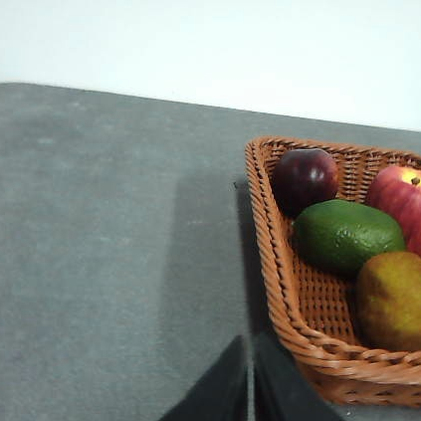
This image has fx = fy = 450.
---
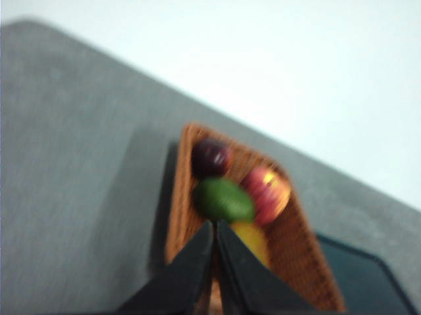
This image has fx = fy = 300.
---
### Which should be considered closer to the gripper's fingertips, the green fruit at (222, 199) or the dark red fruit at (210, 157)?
The green fruit.

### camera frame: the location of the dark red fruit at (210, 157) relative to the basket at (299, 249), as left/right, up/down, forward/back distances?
0.112 m left, then 0.116 m up, then 0.046 m forward.

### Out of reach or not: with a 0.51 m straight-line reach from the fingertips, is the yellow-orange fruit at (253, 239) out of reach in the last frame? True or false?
False.

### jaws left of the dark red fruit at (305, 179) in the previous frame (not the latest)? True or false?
True.

